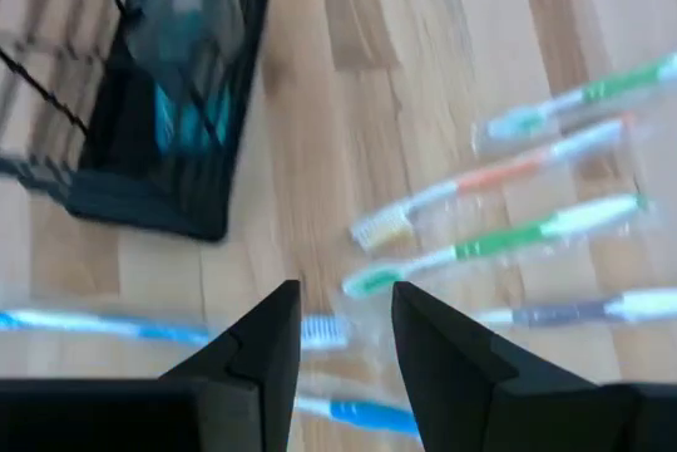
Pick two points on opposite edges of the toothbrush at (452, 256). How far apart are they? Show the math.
Actual size: about 18.6 cm
Edge pixels: (342, 289), (644, 200)
Size in pixels = sqrt((644 - 342)^2 + (289 - 200)^2) = 315 px
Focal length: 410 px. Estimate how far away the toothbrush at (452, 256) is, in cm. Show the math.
Depth = focal length * actual size / size in pixels = 410 * 18.6 / 315 = 24.2 cm
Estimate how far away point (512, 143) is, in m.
0.238
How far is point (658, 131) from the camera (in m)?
0.246
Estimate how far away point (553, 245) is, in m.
0.230
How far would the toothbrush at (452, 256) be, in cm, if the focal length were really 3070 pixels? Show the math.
Depth = focal length * actual size / size in pixels = 3070 * 18.6 / 315 = 181.3 cm
